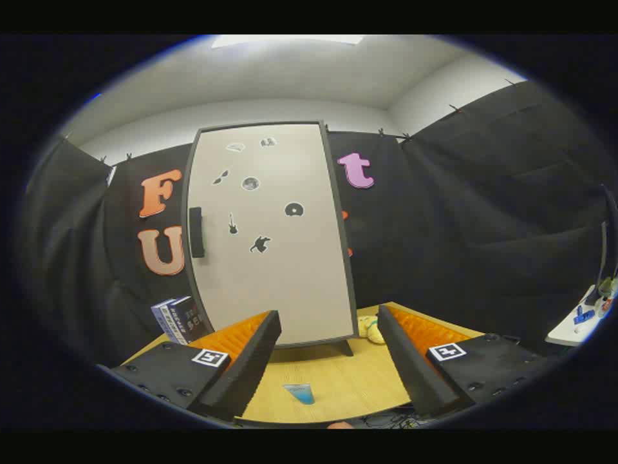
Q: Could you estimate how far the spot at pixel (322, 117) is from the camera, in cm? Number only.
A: 170.6
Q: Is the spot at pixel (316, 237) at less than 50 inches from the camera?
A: yes
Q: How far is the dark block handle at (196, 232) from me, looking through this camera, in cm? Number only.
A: 47.4
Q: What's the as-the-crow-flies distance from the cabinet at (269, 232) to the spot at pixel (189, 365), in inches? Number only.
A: 17.9
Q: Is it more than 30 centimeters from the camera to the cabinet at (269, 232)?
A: yes
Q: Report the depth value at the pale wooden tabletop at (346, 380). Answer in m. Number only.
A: 0.404
